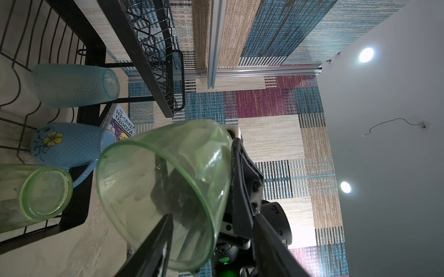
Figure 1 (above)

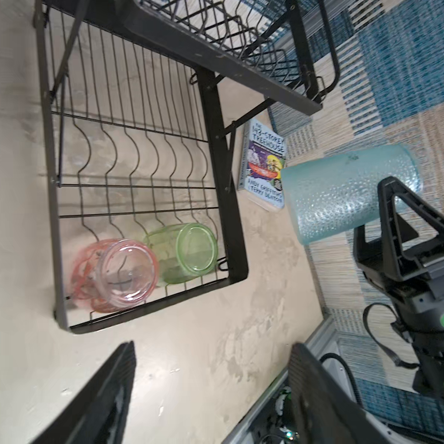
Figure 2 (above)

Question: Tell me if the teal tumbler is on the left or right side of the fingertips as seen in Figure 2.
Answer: right

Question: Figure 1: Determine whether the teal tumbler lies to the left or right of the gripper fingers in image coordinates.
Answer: left

